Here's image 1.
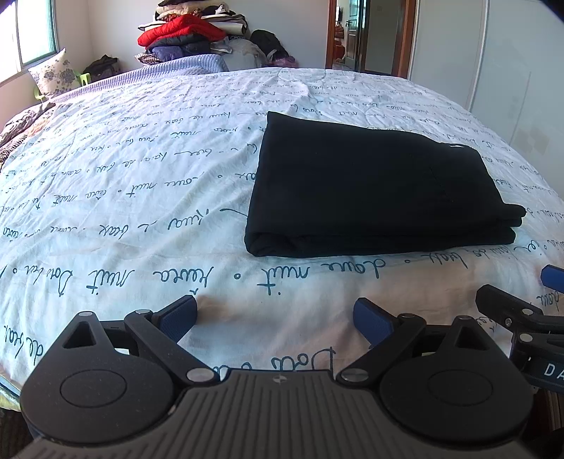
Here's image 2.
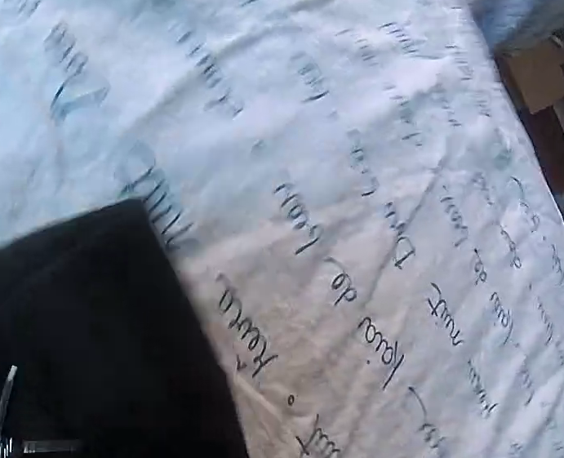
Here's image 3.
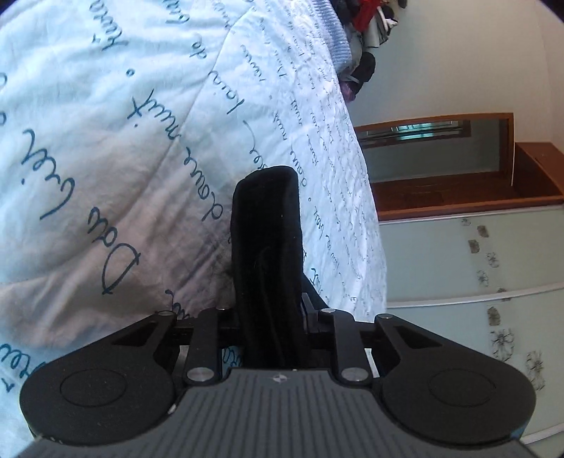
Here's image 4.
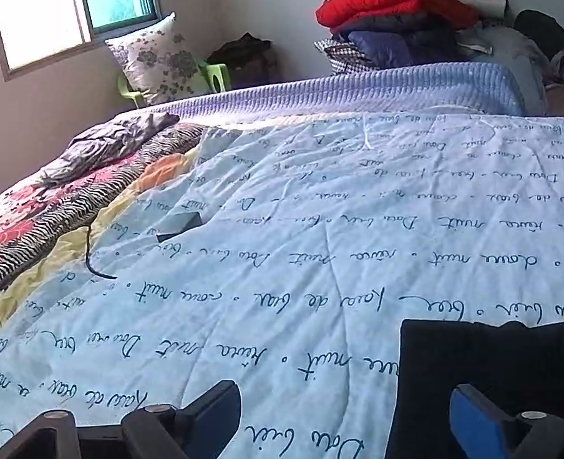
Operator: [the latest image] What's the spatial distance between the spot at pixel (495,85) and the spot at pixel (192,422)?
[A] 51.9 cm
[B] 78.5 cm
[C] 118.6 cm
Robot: [C] 118.6 cm
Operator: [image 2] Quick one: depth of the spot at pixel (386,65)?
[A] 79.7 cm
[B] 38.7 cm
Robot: [B] 38.7 cm
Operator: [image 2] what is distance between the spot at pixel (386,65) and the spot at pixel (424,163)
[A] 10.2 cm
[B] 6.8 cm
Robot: [B] 6.8 cm
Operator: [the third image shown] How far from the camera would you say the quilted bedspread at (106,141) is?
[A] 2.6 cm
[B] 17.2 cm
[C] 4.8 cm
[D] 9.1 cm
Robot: [D] 9.1 cm
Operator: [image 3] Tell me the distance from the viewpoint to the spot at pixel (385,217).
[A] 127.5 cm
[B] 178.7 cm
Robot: [B] 178.7 cm
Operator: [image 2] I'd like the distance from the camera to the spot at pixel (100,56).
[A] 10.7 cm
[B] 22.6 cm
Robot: [B] 22.6 cm
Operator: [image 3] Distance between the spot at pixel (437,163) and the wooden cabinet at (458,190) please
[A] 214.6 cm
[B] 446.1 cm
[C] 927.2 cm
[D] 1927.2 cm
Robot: [A] 214.6 cm
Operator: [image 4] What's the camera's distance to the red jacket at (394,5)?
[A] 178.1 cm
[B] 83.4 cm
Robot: [A] 178.1 cm
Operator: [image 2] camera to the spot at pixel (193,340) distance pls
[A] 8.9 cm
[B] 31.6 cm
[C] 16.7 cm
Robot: [C] 16.7 cm
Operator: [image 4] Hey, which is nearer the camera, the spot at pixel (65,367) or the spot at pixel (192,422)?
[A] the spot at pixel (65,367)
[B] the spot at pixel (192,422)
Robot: [B] the spot at pixel (192,422)
